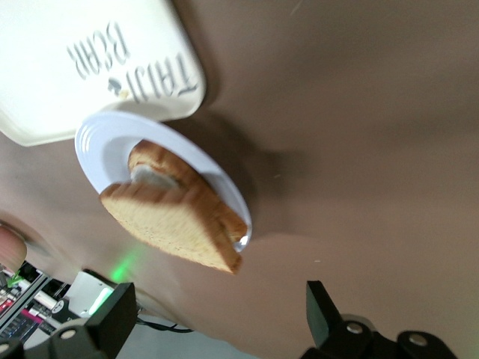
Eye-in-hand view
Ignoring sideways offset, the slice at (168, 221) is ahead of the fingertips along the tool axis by 9.9 centimetres.
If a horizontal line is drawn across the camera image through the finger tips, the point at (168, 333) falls below it.
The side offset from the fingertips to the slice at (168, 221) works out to 5.3 centimetres to the left.
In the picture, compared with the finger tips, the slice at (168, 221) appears higher.
